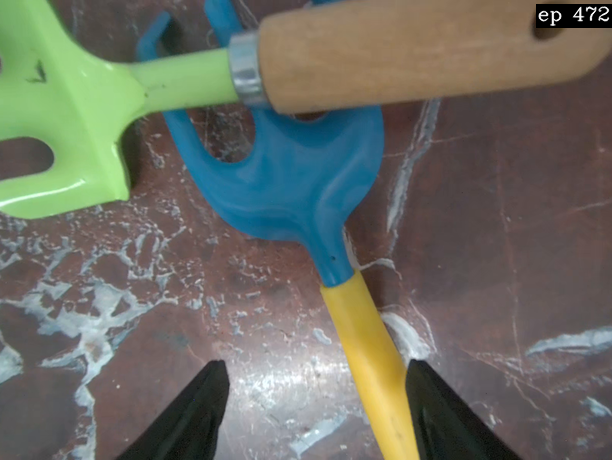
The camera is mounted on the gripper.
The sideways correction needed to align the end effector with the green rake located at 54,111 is 8.9 centimeters to the left.
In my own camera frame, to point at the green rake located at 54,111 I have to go up.
